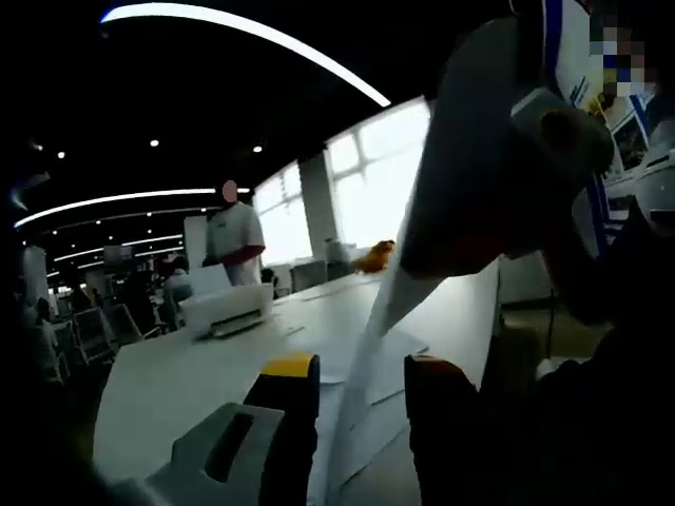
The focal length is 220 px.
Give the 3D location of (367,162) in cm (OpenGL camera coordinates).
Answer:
(13.6, 120.5, -280.7)

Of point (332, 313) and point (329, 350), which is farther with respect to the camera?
point (332, 313)

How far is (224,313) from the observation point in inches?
29.92

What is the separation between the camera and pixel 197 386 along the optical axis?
0.33 m

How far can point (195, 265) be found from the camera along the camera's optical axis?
4427 millimetres

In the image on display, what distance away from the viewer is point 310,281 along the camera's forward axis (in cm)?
206.1

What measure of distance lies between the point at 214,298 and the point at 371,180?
2.50 m

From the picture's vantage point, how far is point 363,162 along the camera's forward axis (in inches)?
112.11

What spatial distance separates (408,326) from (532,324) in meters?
1.84

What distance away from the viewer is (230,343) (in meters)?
0.60

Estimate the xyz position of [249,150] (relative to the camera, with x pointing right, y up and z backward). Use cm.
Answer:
(-191.6, 182.6, -331.5)

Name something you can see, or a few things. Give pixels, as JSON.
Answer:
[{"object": "table", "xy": [179, 364]}]

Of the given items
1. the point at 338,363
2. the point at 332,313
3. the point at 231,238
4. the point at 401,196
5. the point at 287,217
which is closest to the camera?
the point at 338,363

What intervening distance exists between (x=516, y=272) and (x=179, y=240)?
692.3 cm

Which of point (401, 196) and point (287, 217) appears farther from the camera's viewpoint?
point (287, 217)

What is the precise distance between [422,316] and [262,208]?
4521mm

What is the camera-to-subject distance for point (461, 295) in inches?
27.53

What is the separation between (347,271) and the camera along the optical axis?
8.612 ft
